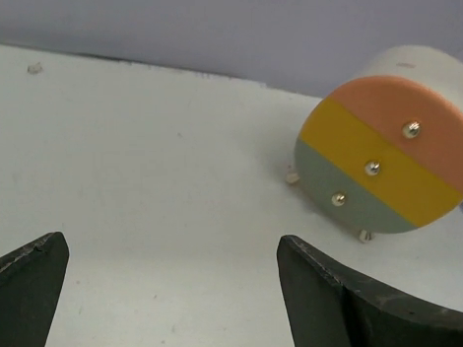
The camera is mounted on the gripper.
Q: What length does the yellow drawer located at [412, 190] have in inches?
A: roughly 8.8 inches
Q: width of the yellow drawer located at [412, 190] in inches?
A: roughly 2.9 inches
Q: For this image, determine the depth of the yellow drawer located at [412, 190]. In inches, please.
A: roughly 20.8 inches
